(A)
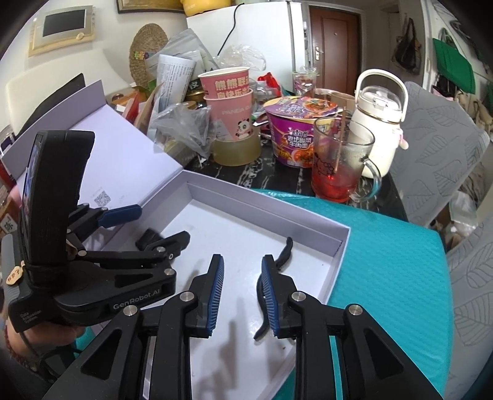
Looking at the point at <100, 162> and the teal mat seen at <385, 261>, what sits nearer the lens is the teal mat seen at <385, 261>.
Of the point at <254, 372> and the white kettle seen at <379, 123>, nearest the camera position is the point at <254, 372>.
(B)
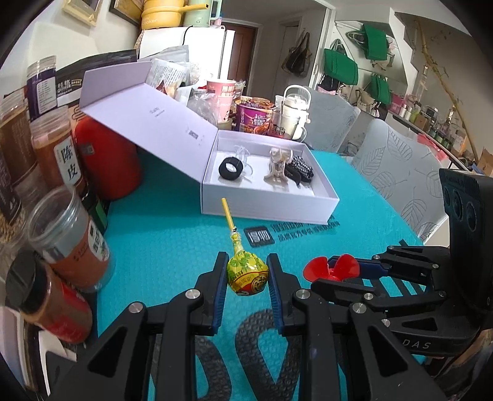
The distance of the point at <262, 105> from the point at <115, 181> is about 19 in.
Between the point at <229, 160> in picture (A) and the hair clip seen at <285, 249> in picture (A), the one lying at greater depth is the point at <229, 160> in picture (A).
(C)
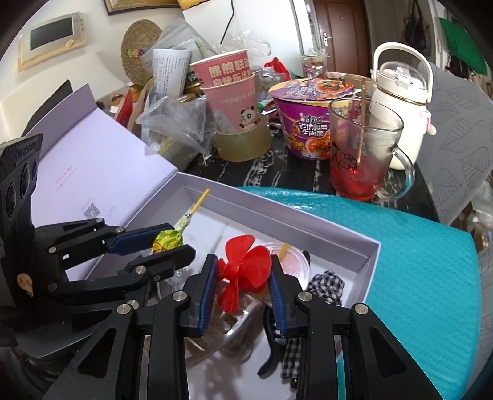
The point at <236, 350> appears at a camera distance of 5 in.
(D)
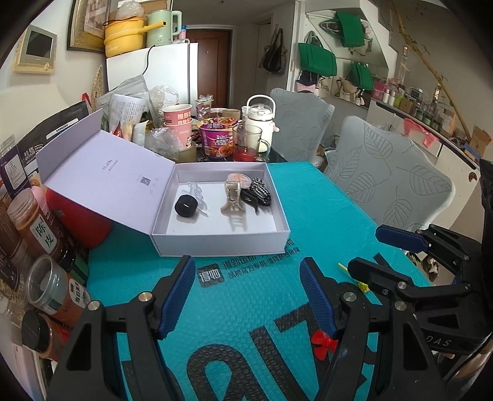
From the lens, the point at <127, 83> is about 17 in away.
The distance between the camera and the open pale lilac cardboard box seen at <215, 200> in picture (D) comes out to 16 in.
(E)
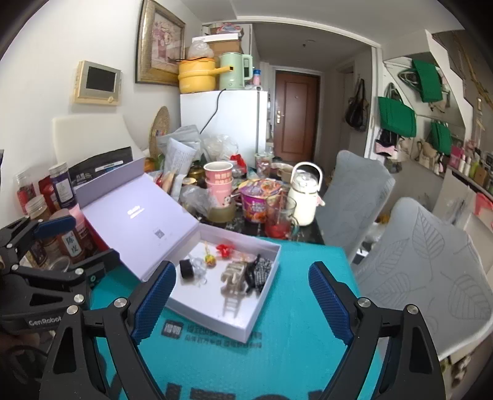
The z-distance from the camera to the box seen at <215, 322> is 11 in.
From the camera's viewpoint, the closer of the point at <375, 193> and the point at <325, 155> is the point at <375, 193>.
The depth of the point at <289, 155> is 152 in.
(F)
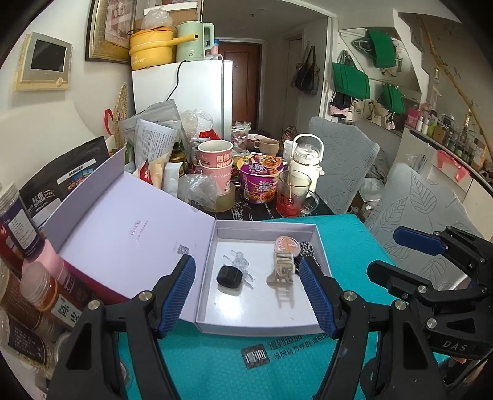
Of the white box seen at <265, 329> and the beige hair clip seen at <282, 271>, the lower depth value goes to the white box.
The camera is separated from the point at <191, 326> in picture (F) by 10 in.
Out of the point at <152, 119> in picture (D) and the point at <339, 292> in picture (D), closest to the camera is the point at <339, 292> in picture (D).
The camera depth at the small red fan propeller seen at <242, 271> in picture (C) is 4 in.
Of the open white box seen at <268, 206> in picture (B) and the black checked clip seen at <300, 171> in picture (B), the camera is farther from the black checked clip.
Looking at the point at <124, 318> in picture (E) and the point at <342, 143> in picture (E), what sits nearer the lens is the point at <124, 318> in picture (E).
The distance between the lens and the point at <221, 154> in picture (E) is 31 in.
